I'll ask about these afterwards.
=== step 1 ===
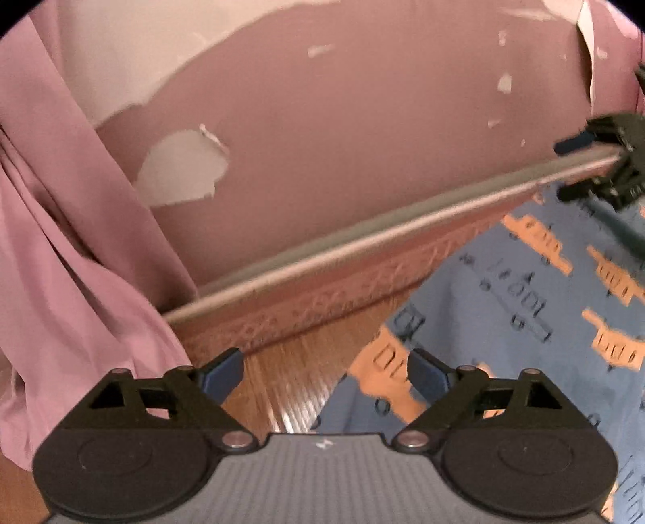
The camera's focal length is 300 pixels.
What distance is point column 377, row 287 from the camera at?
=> 20.3 centimeters
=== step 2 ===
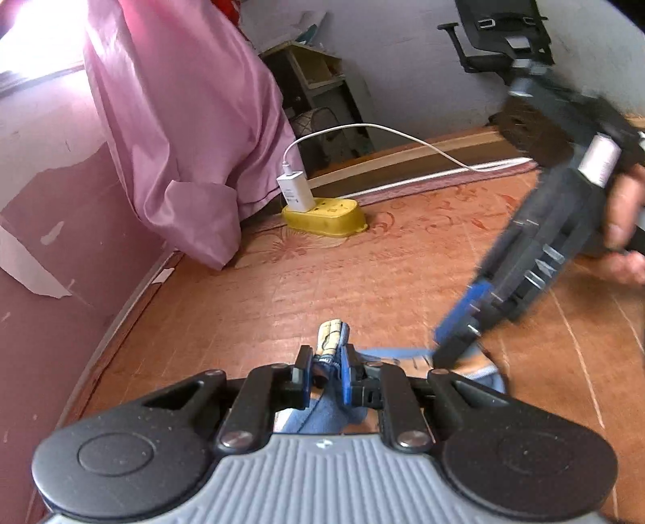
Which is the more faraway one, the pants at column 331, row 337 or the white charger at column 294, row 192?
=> The white charger
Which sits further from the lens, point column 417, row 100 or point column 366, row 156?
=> Point column 417, row 100
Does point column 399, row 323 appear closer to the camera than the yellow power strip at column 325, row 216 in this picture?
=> Yep
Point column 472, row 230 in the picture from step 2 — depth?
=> 31.9 centimeters
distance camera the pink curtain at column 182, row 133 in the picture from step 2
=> 47.5 centimeters
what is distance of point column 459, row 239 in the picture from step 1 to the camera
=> 22.4 centimeters
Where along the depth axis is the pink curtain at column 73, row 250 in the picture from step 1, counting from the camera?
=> 14.0 centimeters
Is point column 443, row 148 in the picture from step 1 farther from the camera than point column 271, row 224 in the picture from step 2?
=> Nope
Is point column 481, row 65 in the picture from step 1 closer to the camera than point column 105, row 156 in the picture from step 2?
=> Yep
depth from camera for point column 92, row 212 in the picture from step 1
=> 15.8 centimeters
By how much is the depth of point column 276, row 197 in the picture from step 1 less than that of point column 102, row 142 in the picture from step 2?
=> 20.1 centimeters
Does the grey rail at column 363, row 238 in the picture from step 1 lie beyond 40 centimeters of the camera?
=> Nope
